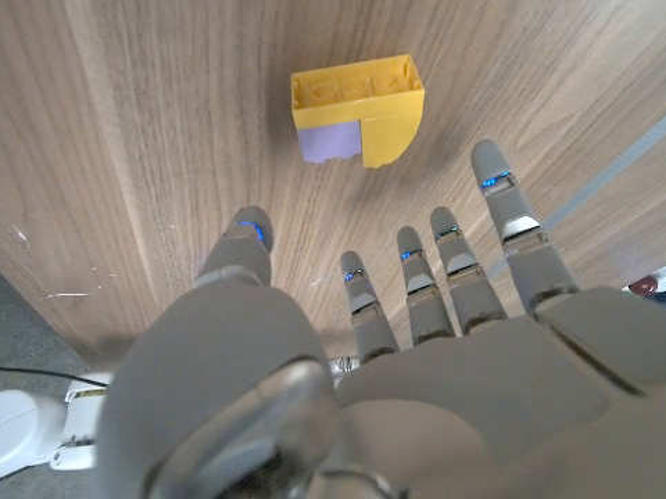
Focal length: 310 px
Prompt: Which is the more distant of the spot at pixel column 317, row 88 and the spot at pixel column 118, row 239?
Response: The spot at pixel column 118, row 239 is farther.

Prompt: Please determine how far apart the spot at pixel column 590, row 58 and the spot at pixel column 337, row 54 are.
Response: Roughly 14.6cm.

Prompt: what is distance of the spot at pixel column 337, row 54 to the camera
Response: Depth: 16.2cm.

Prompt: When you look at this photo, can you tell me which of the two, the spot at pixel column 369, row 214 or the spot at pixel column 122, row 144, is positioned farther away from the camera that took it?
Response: The spot at pixel column 369, row 214 is farther.

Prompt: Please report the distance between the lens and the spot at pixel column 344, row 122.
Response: It's about 15.5cm away.

